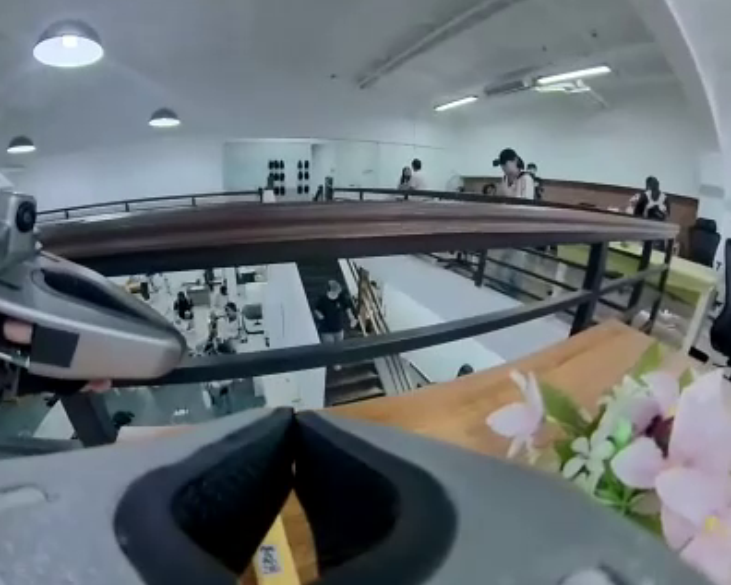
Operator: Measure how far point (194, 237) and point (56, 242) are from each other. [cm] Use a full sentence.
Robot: The real-world distance between point (194, 237) and point (56, 242) is approximately 18.3 cm.
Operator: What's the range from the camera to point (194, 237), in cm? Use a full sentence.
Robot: Point (194, 237) sits 27.3 cm from the camera.
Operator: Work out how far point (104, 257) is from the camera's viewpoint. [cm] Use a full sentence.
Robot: The estimated depth of point (104, 257) from the camera is 23.0 cm.
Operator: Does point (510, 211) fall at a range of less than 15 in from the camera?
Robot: No.
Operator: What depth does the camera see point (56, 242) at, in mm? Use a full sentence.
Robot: Point (56, 242) lies at roughly 197 mm from the camera.
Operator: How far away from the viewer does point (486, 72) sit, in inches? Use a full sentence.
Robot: The distance between the lens and point (486, 72) is 175.2 in.
